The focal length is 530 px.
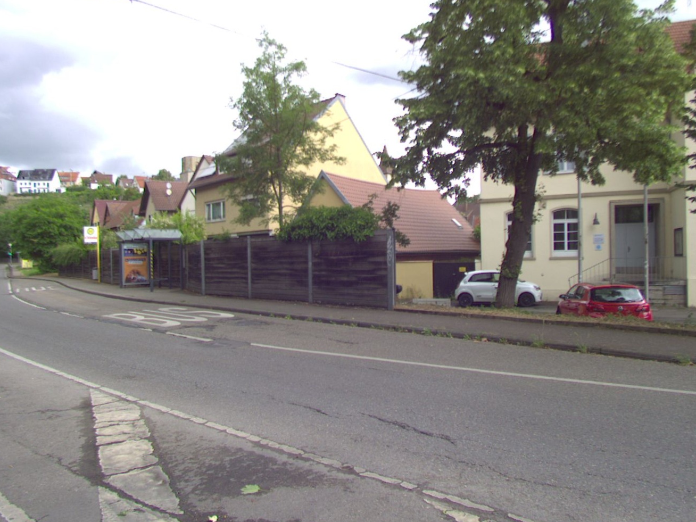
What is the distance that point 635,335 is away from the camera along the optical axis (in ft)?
30.3

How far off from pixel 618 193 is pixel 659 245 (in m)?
2.73

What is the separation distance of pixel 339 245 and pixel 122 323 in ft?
20.1

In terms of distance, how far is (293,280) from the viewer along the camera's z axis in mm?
16282

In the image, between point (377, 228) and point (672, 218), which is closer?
point (377, 228)

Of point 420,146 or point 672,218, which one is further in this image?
point 672,218

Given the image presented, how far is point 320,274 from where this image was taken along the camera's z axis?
50.7ft

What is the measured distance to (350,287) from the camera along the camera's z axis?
578 inches

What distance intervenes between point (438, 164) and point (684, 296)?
39.9 feet

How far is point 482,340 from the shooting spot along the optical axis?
9.58 metres

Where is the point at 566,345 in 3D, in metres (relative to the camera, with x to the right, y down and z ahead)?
(3.49, 1.32, 8.73)

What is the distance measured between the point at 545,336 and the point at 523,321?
2014mm

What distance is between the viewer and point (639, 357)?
786 centimetres

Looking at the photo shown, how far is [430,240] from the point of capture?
1243 inches

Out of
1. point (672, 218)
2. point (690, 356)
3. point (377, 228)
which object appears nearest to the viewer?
point (690, 356)

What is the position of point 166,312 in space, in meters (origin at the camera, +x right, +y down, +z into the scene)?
(-5.37, 1.47, 15.43)

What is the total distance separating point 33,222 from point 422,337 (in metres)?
47.0

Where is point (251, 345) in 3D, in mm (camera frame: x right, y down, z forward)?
(-1772, 1500, 9595)

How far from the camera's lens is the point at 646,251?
21.0m

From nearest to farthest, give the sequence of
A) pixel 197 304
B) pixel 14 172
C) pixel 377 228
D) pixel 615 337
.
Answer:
1. pixel 615 337
2. pixel 377 228
3. pixel 197 304
4. pixel 14 172

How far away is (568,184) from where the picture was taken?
79.9ft

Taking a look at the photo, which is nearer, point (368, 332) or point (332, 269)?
point (368, 332)

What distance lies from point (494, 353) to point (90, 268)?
3468 cm
